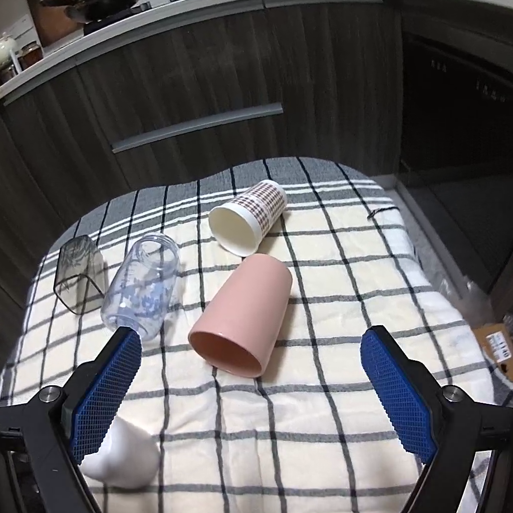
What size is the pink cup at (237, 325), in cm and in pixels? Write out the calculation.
Real size ≈ 12.2 cm
Edges: (220, 368), (267, 255)
Size in pixels = √((267 − 220)² + (368 − 255)²) = 122 px
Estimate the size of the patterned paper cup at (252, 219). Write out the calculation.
Real size ≈ 10.6 cm
Edges: (217, 240), (286, 200)
Size in pixels = √((286 − 217)² + (240 − 200)²) = 80 px
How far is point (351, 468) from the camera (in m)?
0.196
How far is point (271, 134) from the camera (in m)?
0.972
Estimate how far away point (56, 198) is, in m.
1.075
